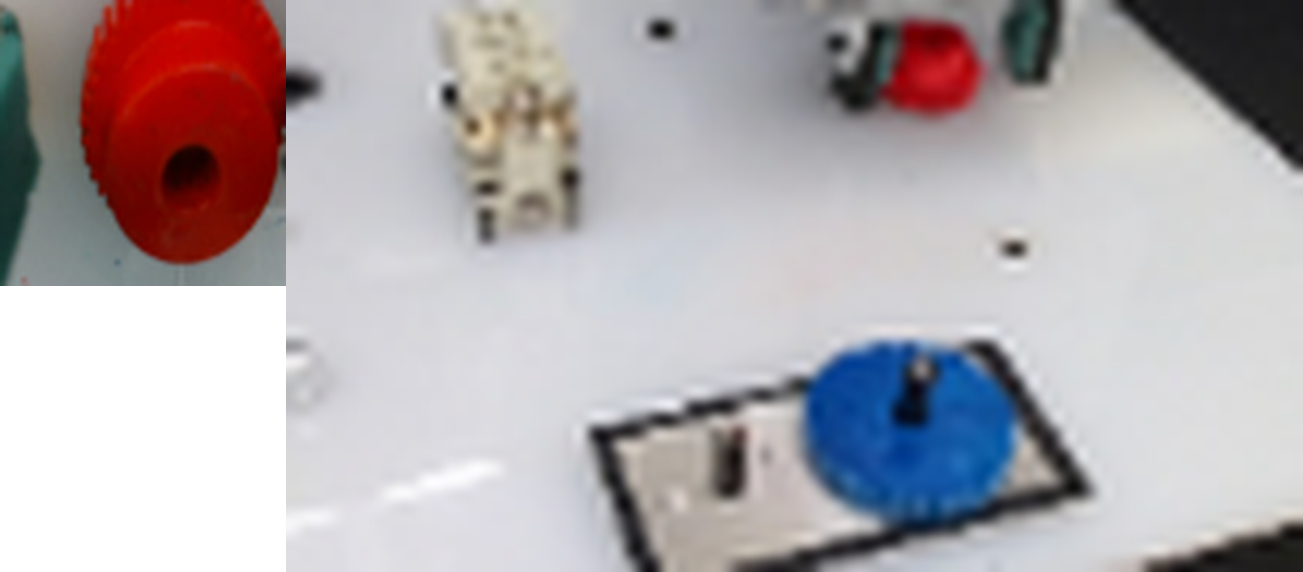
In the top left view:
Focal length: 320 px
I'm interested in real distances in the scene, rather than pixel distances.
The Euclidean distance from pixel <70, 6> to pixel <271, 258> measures 242 millimetres.
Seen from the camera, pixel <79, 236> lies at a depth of 245 millimetres.
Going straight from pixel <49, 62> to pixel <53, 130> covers 46 millimetres.
